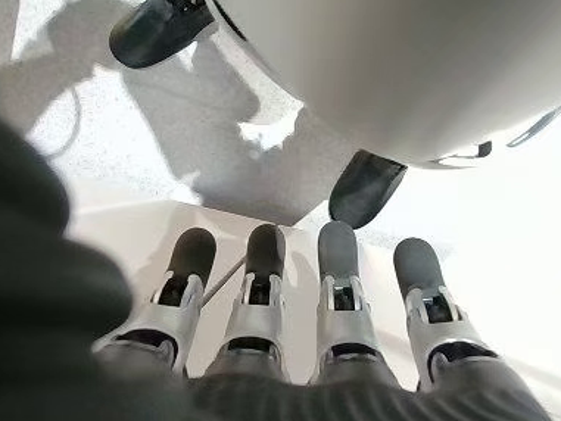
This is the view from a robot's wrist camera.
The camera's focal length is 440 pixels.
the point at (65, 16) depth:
51.6 cm
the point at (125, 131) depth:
52.2 cm
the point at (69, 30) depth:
51.7 cm
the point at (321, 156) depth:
50.9 cm
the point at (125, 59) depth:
48.7 cm
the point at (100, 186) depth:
51.0 cm
